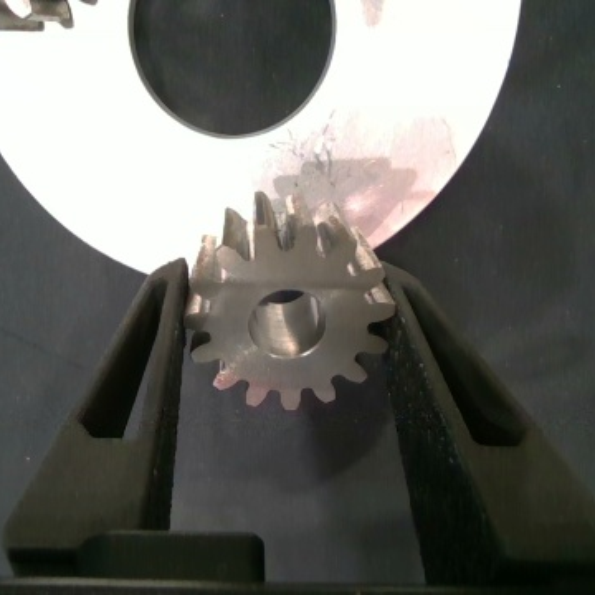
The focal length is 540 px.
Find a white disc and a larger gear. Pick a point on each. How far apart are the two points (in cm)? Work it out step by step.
White disc: pixel (138, 179), depth ≈ 15.4 cm
Larger gear: pixel (252, 321), depth ≈ 11.0 cm
Gap across the image ≈ 5.0 cm
Depth gap = 15.4 − 11.0 = 4.4 cm
Straight-line distance = √(gap across the image² + depth gap²) = √(5.0² + 4.4²) = 6.7 cm
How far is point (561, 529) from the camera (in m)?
0.065
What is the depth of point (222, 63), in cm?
14.6
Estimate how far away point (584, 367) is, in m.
0.186
